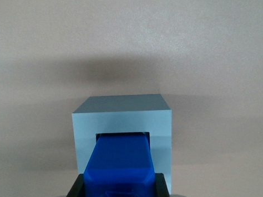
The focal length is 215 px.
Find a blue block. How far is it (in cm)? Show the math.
Position in the image: (120, 185)
Opposite edges: (85, 185), (155, 184)
Apparent span = √((155 − 85)² + (185 − 184)²) = 70 px
True span ≈ 4.4 cm
Distance = focal length × true span ÷ apparent span = 215 × 4.4 ÷ 70 = 13.5 cm
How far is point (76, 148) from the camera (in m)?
0.200
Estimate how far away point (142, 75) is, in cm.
26.4
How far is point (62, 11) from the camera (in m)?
0.245
